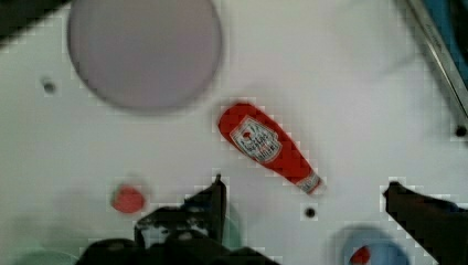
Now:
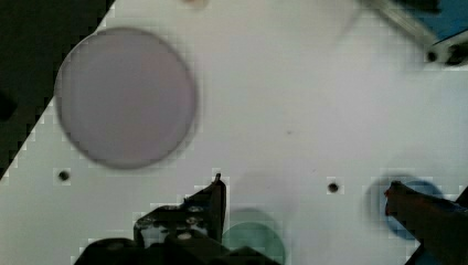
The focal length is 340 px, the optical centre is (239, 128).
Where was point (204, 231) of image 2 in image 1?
on the gripper
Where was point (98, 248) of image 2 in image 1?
on the gripper
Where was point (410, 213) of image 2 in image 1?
on the gripper
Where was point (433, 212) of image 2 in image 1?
on the gripper
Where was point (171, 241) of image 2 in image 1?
on the gripper
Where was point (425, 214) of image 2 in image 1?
on the gripper
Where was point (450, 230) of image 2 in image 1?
on the gripper
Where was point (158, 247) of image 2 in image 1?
on the gripper
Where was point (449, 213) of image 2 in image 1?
on the gripper
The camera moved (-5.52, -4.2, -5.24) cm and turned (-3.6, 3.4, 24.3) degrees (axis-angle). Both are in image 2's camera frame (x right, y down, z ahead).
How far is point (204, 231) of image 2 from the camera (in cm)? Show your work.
Match in image 1: it moves with the camera, so can't triangulate
Depth by eye ≈ 11.0 cm
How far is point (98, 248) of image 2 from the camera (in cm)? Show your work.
Match in image 1: it moves with the camera, so can't triangulate
Depth by eye ≈ 9.5 cm
